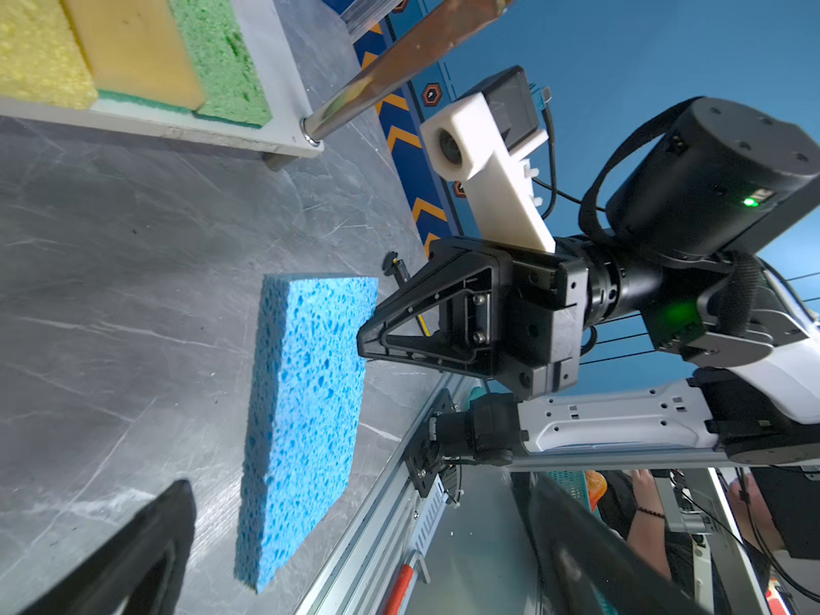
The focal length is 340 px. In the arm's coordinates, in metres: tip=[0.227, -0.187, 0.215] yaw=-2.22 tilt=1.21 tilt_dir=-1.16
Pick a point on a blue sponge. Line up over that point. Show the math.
Blue sponge: pixel (307, 387)
Going straight down, the gripper lands at: (83, 504)
Error right in the image ≈ 0.013 m
Error up in the image ≈ 0.039 m
Image right, in the arm's axes = (cos(yaw), sin(yaw)) = (cos(-2.22), sin(-2.22)) = (-0.605, -0.797)
Image up, in the arm's axes = (-sin(yaw), cos(yaw)) = (0.797, -0.605)
Move = error right × image right + error up × image up = 0.013 × (-0.605, -0.797) + 0.039 × (0.797, -0.605) = (0.023, -0.034) m
New position = tip + move = (0.227, -0.187) + (0.023, -0.034) = (0.250, -0.221) m
Length of the move = √(0.023² + (-0.034)²) = 0.041 m
Lined up before moving (within 0.02 m)? 0.041 ≥ 0.02, so no
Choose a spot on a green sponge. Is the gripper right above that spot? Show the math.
Green sponge: pixel (221, 73)
Going straight down, the gripper lands at: (83, 504)
Error right in the image ≈ -0.026 m (as if seen from straight overhead; perspective puts the point's pixel right of the landing spot)
Error up in the image ≈ 0.270 m
Image right, in the arm's axes = (cos(yaw), sin(yaw)) = (cos(-2.22), sin(-2.22)) = (-0.605, -0.797)
Image up, in the arm's axes = (-sin(yaw), cos(yaw)) = (0.797, -0.605)
Move = error right × image right + error up × image up = -0.026 × (-0.605, -0.797) + 0.270 × (0.797, -0.605) = (0.231, -0.143) m
New position = tip + move = (0.227, -0.187) + (0.231, -0.143) = (0.458, -0.330) m
Length of the move = √(0.231² + (-0.143)²) = 0.272 m
Lined up (within 0.02 m)? 0.272 ≥ 0.02, so no
